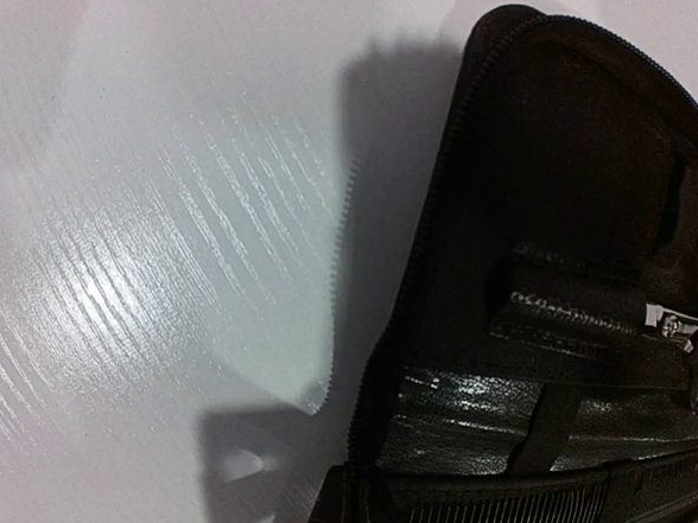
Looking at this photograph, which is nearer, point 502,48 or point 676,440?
point 502,48

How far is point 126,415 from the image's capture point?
8.2cm

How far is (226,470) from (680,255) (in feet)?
0.51

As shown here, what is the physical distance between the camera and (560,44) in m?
0.09

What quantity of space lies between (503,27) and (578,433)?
119mm

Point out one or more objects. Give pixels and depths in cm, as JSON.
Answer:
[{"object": "black comb", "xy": [497, 518], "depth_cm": 9.8}]

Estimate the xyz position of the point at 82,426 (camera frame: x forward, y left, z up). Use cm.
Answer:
(8.0, 6.5, -4.1)

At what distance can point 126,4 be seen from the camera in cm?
7.0

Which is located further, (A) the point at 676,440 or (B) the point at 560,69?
(A) the point at 676,440

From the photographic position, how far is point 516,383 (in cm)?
9.7

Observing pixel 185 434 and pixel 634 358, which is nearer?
pixel 185 434

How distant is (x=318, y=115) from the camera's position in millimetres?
84

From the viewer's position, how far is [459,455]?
0.10 meters

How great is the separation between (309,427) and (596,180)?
0.10 meters

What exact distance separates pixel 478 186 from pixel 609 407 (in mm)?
85

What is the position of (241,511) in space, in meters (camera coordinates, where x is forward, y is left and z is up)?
(0.091, 0.028, -0.066)

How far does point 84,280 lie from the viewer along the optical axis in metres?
0.08

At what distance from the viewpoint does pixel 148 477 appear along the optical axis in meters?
0.09
